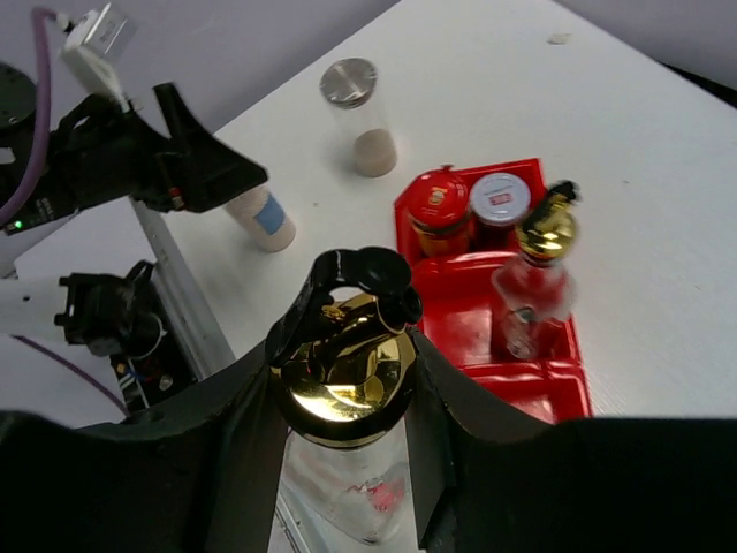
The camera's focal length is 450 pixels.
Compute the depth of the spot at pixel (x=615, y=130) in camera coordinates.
The spot at pixel (x=615, y=130) appears at a camera distance of 0.587 metres.
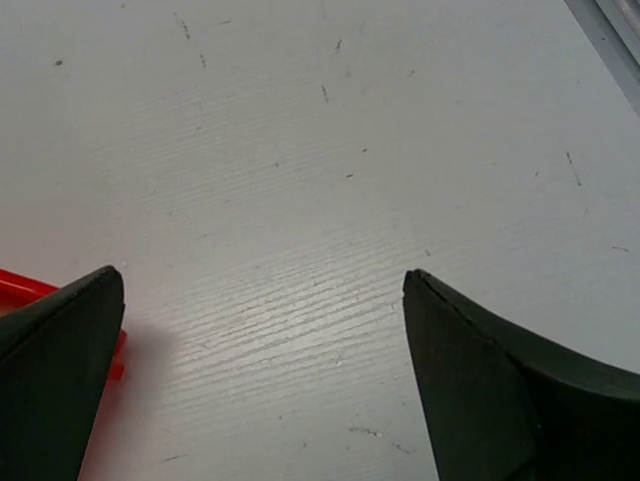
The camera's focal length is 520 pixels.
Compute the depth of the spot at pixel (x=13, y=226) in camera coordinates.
The spot at pixel (x=13, y=226) appears at a camera distance of 0.370 metres.
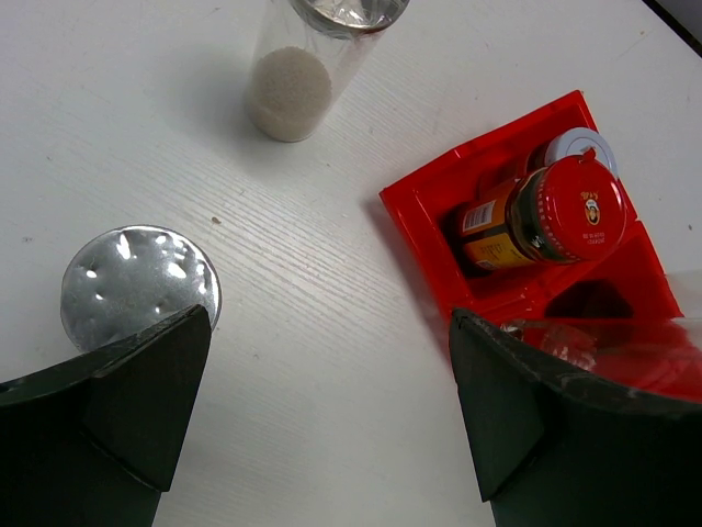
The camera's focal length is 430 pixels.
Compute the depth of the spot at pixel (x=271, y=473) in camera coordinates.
The spot at pixel (x=271, y=473) appears at a camera distance of 0.313 metres.
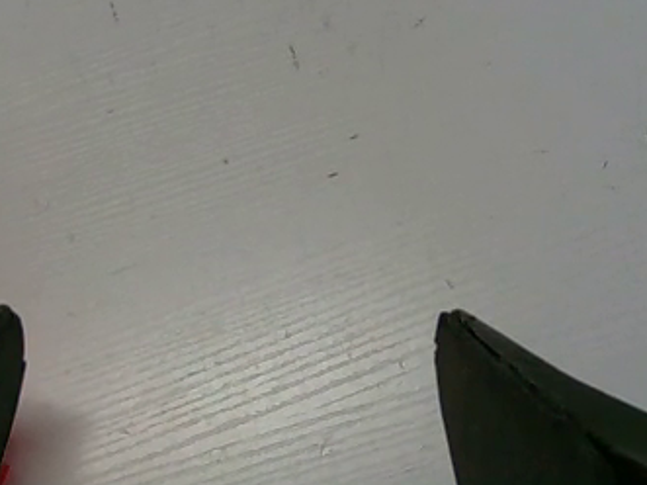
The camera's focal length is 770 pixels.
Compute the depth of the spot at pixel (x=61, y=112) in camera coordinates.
The spot at pixel (x=61, y=112) appears at a camera distance of 0.384 metres.
